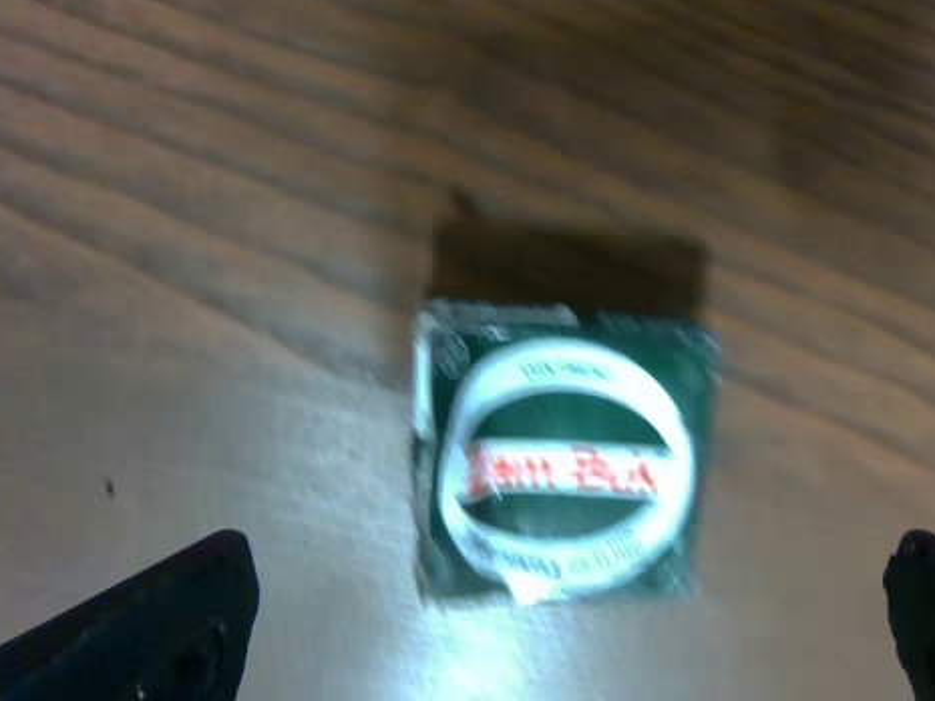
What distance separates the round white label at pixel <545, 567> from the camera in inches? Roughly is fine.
5
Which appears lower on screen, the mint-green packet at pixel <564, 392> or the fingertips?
the fingertips
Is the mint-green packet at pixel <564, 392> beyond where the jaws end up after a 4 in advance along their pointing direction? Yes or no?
no
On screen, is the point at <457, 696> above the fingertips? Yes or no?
no
